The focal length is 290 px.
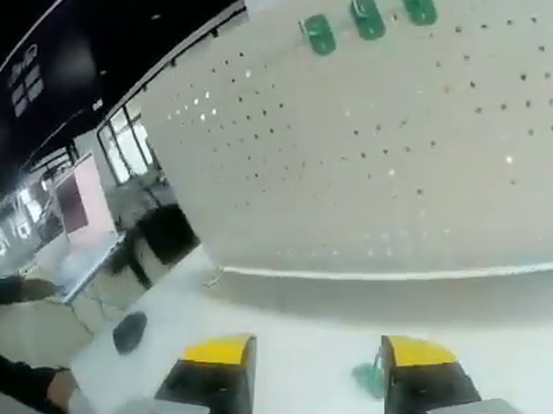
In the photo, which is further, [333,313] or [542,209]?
[333,313]

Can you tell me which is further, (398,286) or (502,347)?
(398,286)

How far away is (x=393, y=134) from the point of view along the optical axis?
10.54 inches

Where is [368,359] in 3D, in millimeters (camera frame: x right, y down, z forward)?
(91, 160, 264)

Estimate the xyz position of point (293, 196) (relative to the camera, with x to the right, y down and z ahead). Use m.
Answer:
(0.022, -0.013, 0.377)

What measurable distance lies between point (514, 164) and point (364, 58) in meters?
0.18

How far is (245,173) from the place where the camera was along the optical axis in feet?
1.32

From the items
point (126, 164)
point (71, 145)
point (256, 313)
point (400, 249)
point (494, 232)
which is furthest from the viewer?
point (126, 164)

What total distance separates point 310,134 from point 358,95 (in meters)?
0.07

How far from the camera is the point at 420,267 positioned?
32.7 centimetres

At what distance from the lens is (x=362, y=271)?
15.03 inches

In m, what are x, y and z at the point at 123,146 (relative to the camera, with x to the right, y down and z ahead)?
(-3.314, -1.247, 5.593)

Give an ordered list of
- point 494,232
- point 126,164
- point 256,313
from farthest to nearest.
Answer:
point 126,164 → point 256,313 → point 494,232

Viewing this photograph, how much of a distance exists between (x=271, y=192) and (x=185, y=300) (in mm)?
291

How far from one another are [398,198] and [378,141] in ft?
0.22

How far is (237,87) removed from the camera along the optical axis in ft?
1.11

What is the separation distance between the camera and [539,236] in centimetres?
22.2

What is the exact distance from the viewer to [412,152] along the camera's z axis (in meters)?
0.27

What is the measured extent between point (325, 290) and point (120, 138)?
21.141 feet

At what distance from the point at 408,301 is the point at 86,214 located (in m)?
0.83

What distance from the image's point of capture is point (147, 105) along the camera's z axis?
45.1 centimetres

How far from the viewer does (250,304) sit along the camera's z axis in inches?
17.27

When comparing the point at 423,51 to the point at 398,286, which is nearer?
the point at 423,51
